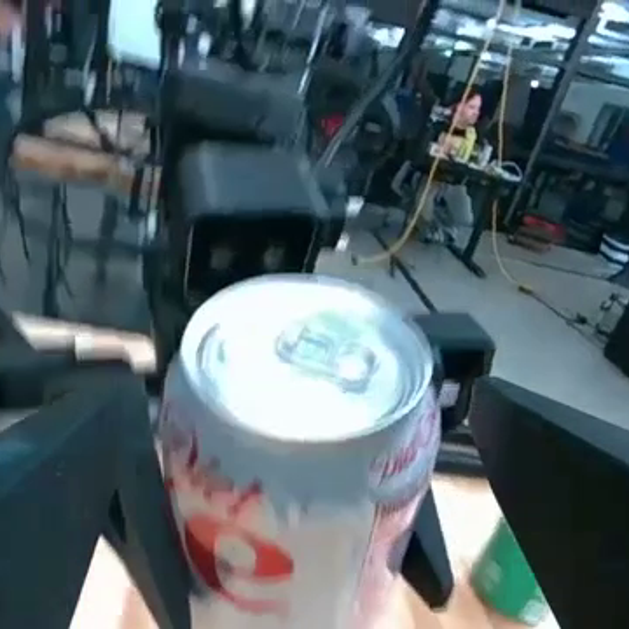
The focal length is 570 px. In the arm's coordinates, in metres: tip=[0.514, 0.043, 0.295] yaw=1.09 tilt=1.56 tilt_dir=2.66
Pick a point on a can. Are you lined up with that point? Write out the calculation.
Can: pixel (297, 456)
Where the gripper would land, going straight down: (310, 417)
Offset right in the image ≈ -0.002 m
Offset up in the image ≈ -0.005 m
Image right, in the arm's axes = (cos(yaw), sin(yaw)) = (cos(1.09), sin(1.09)) = (0.462, 0.887)
Image up, in the arm's axes = (-sin(yaw), cos(yaw)) = (-0.887, 0.462)
Move = offset right · image right + offset up · image up = -0.002 · (0.462, 0.887) + (-0.005) · (-0.887, 0.462) = (0.004, -0.004) m
New position = tip + move = (0.514, 0.043) + (0.004, -0.004) = (0.518, 0.039) m
Length of the move = √(0.004² + (-0.004)²) = 0.006 m
Lined up (within 0.02 m)? 0.006 < 0.02, so yes
